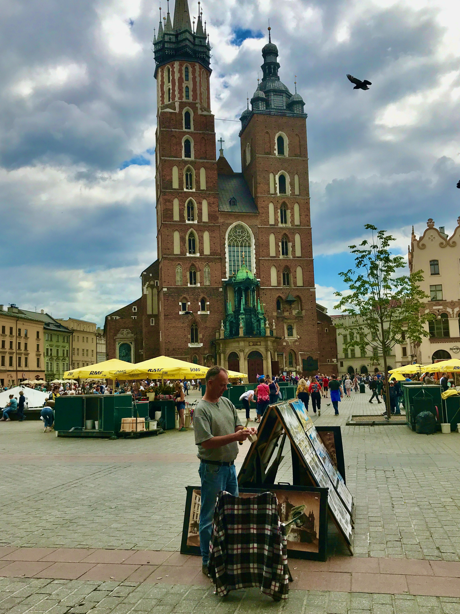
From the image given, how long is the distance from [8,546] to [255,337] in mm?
44950

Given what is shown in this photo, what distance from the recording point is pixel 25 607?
4.07 m

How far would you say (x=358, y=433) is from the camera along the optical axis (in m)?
15.6

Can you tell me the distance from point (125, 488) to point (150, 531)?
2559mm

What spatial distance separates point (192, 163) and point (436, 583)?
5318 centimetres

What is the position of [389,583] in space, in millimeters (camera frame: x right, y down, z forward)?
(1293, 2238, 4379)

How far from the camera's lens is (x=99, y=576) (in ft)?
15.4

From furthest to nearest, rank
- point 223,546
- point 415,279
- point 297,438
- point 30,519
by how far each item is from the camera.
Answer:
point 415,279, point 30,519, point 297,438, point 223,546

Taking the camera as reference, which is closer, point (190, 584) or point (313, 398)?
point (190, 584)

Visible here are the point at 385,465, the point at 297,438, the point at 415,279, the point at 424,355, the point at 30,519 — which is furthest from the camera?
the point at 424,355

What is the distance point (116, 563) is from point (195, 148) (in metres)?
53.2

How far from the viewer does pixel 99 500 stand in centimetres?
763

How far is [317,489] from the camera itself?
502 centimetres

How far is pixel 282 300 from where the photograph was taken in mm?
54906

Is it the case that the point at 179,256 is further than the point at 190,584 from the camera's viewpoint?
Yes

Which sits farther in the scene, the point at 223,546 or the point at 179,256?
the point at 179,256

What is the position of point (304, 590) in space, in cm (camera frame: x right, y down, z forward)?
(59, 226, 430)

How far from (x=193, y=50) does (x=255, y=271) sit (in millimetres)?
24530

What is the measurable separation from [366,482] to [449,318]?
138 ft

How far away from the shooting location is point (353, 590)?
4.25m

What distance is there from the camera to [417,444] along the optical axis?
1273cm

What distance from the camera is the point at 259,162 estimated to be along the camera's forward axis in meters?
56.4

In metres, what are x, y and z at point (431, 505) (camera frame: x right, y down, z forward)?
(2.55, 2.51, 6.83)
